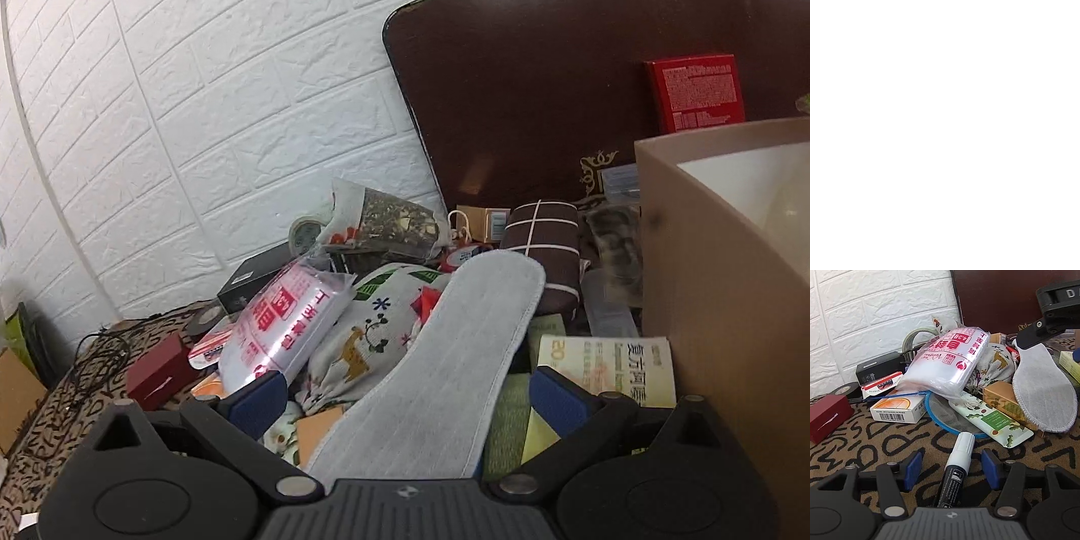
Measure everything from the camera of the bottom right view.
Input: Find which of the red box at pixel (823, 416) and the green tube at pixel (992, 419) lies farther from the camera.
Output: The red box is more distant.
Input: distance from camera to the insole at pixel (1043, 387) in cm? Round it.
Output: It's 17 centimetres away.
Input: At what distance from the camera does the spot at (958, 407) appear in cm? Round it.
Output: Estimated at 19 centimetres.
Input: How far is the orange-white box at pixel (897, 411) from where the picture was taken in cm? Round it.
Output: About 20 centimetres.
